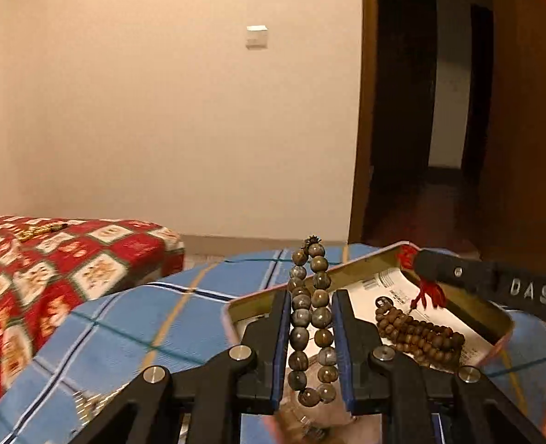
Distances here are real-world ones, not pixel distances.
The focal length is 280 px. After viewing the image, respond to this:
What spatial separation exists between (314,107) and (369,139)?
28.0 centimetres

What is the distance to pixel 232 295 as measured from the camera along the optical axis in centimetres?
28.7

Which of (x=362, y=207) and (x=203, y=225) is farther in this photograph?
(x=203, y=225)

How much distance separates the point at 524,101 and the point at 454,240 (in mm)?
1003

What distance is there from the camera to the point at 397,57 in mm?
2223

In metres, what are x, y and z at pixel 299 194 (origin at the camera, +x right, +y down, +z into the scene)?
(0.124, -0.129, 1.311)

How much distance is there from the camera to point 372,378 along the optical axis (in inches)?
2.72

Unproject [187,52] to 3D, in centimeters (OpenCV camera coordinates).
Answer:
(-40.4, -74.8, 106.7)

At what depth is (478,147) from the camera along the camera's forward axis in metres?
2.444

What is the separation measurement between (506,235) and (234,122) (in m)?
1.421

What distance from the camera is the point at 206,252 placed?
4.943 feet

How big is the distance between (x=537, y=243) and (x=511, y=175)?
0.390m

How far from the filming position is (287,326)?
0.342ft

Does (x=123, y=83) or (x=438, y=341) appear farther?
(x=123, y=83)

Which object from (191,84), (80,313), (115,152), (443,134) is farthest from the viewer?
(443,134)

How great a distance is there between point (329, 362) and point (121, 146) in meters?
1.500

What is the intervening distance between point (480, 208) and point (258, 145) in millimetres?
1305

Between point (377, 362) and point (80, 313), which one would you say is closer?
point (377, 362)

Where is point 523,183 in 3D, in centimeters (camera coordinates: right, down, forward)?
(112.5, -18.2, 90.7)

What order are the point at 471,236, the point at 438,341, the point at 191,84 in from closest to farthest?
the point at 438,341
the point at 191,84
the point at 471,236

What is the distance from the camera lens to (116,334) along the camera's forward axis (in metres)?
0.229

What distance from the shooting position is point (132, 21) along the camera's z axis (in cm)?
99.9

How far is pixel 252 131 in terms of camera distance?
120.2cm
